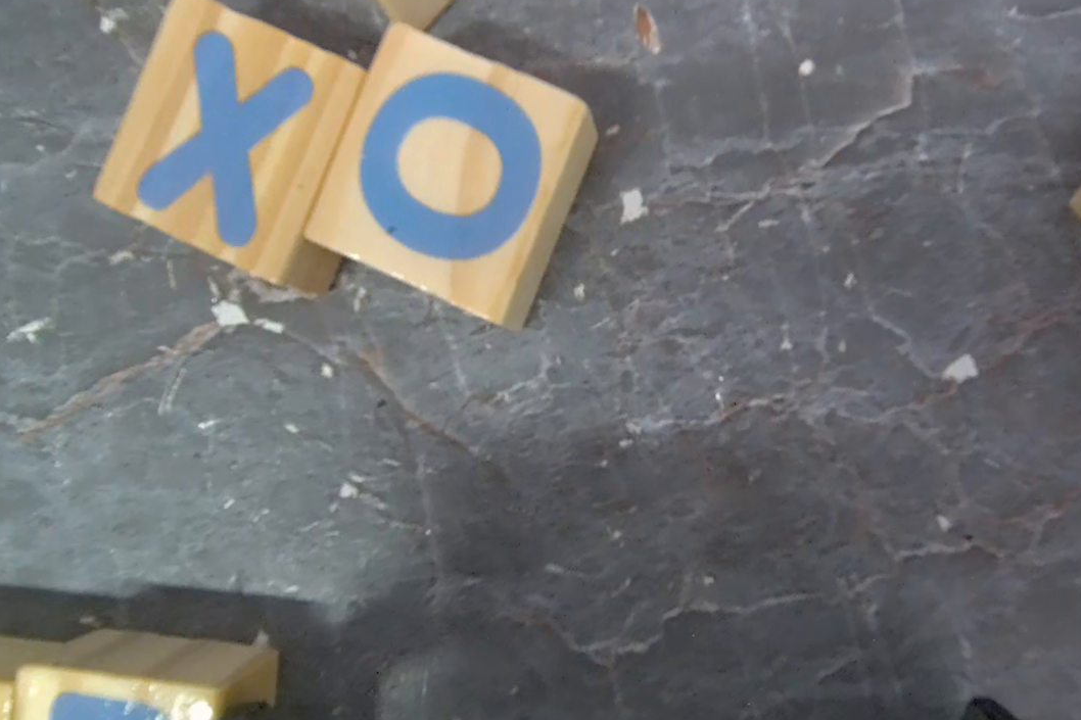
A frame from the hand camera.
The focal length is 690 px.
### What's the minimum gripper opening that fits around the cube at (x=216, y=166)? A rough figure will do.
29 mm

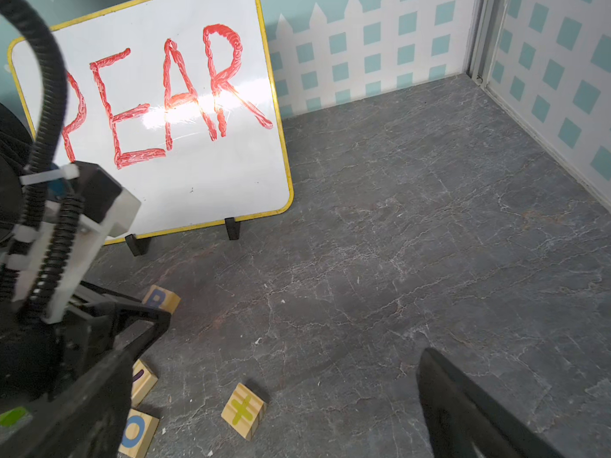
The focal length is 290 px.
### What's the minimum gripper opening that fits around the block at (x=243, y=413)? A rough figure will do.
33 mm

